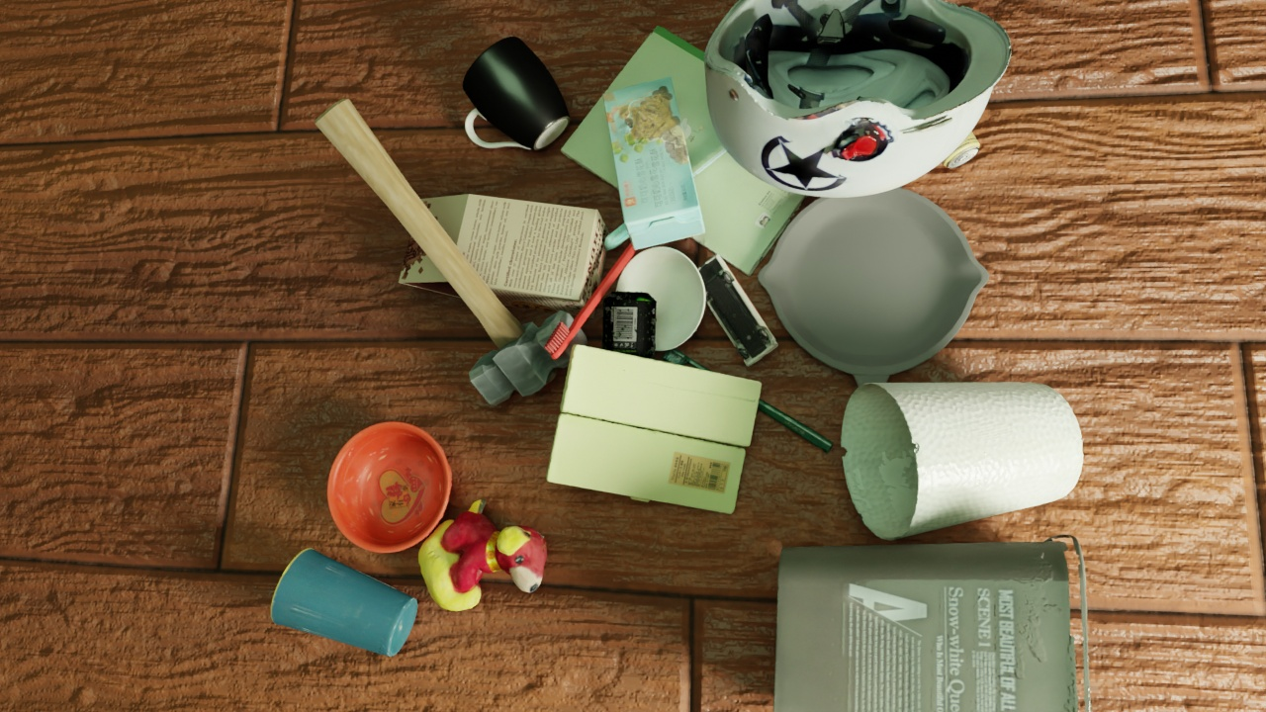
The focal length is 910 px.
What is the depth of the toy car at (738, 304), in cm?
90.5
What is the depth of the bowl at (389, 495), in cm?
92.0
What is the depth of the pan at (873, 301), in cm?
88.1
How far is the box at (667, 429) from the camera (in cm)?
85.8
